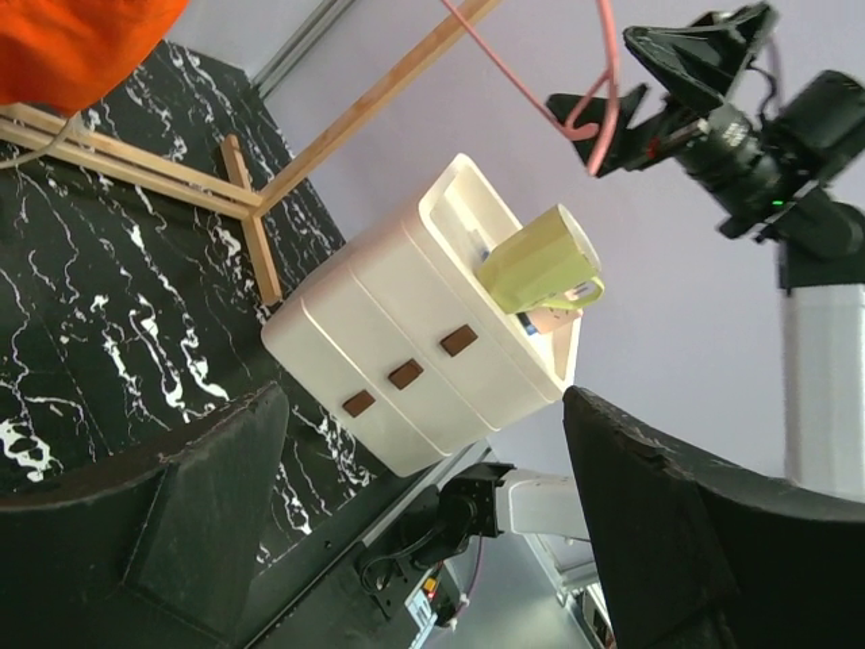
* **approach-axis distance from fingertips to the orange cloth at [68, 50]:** 0.21 m
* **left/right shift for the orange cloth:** left by 0.19 m
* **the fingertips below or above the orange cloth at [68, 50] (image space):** below
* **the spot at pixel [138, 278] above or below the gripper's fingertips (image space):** above
